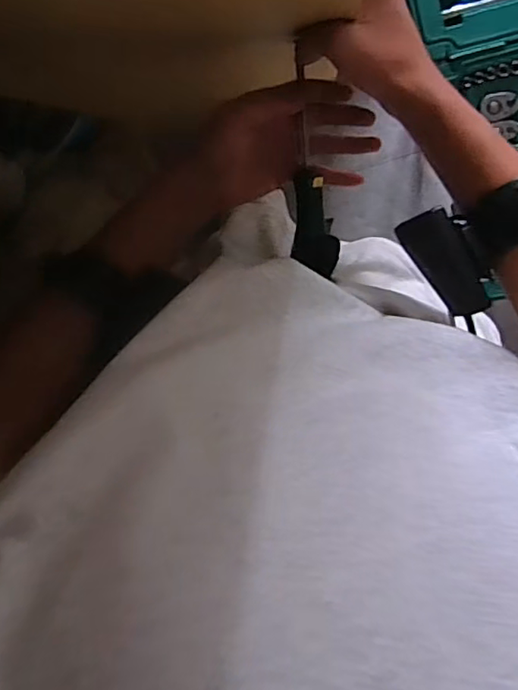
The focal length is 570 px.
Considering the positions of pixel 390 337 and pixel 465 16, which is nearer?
pixel 390 337

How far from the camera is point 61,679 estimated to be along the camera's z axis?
0.549 feet

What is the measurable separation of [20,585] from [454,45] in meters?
0.870

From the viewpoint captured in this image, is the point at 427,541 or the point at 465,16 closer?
the point at 427,541

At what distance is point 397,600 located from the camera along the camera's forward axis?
210 mm

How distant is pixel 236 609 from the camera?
187 mm

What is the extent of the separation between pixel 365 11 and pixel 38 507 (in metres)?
0.350

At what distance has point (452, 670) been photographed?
0.194 metres

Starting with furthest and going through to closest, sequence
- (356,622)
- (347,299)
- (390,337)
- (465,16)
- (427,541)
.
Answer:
(465,16)
(347,299)
(390,337)
(427,541)
(356,622)

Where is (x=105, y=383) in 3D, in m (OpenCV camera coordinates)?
(-0.067, 0.014, 0.255)

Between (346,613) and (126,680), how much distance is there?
68 millimetres

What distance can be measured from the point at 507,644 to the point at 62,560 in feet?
0.461

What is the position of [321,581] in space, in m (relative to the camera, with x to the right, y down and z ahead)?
(0.020, 0.073, 0.205)

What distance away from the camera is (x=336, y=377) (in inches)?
12.76

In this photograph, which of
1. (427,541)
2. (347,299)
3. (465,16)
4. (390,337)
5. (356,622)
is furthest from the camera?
(465,16)

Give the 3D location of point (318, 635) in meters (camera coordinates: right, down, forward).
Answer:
(0.016, 0.080, 0.188)

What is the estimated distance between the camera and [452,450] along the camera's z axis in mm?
304

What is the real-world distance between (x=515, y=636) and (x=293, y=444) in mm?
100

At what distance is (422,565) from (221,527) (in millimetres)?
75

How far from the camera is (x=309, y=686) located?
0.577 feet

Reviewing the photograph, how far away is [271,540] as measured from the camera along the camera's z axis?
0.701ft

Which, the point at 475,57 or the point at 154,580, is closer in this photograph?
the point at 154,580

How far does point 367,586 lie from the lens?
210mm
